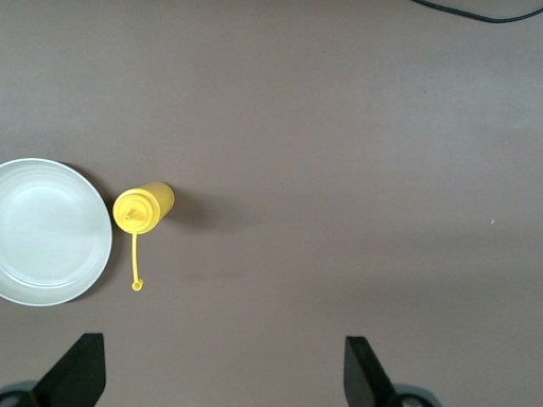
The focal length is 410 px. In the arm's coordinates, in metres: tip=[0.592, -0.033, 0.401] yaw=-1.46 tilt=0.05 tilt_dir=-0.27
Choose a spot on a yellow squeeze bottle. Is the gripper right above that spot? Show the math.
Yellow squeeze bottle: at (140, 207)
Going straight down, the gripper lands at: (239, 218)
Error right in the picture: about -0.096 m
Error up in the picture: about 0.033 m
Picture right, in the arm's axes = (cos(yaw), sin(yaw)) = (cos(-1.46), sin(-1.46)) = (0.111, -0.994)
Picture up, in the arm's axes = (-sin(yaw), cos(yaw)) = (0.994, 0.111)
Move = error right * picture right + error up * picture up = -0.096 * (0.111, -0.994) + 0.033 * (0.994, 0.111) = (0.022, 0.099) m
New position = tip + move = (0.592, -0.033) + (0.022, 0.099) = (0.614, 0.066) m
Distance to move = sqrt(0.022^2 + 0.099^2) = 0.101 m
Lined up (within 0.02 m)? 0.101 >= 0.02, so no
